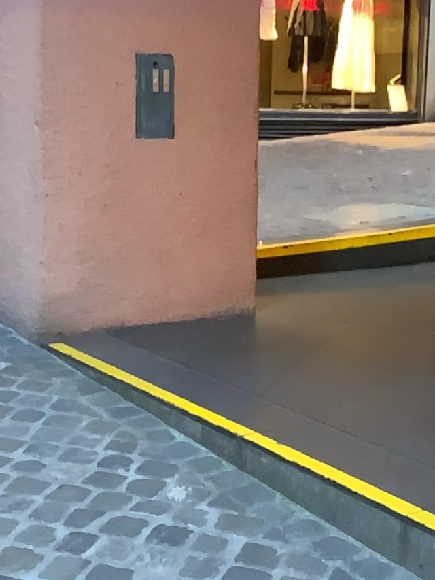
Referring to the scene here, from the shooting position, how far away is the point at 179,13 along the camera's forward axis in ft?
12.7

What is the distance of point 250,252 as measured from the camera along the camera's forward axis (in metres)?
4.36

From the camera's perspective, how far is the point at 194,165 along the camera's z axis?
4.03 meters

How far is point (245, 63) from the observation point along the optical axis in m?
4.06

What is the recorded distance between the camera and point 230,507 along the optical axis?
8.50 ft

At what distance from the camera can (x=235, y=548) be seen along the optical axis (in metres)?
2.40

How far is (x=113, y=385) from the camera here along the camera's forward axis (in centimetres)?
337

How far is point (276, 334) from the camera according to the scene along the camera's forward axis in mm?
3902

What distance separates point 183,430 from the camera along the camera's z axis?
304cm
